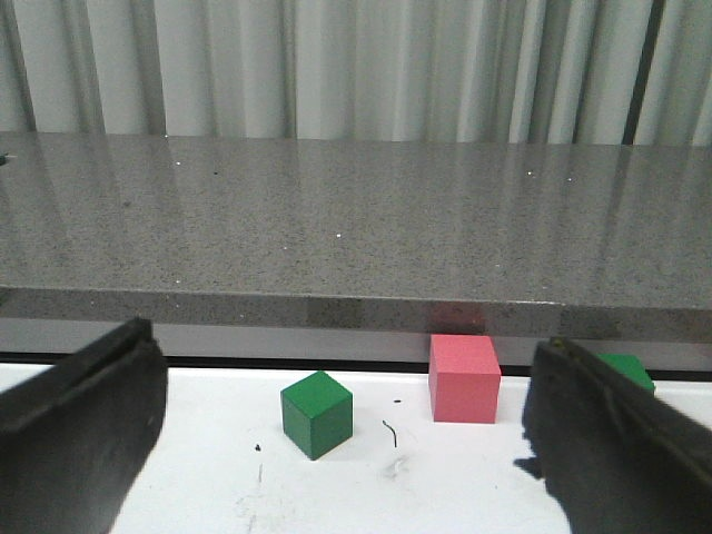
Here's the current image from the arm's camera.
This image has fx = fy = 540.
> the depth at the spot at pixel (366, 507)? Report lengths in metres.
0.446
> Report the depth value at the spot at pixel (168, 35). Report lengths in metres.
1.060
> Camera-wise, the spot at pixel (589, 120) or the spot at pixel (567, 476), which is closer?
spot at pixel (567, 476)
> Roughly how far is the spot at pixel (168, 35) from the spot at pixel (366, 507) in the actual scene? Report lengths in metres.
0.945
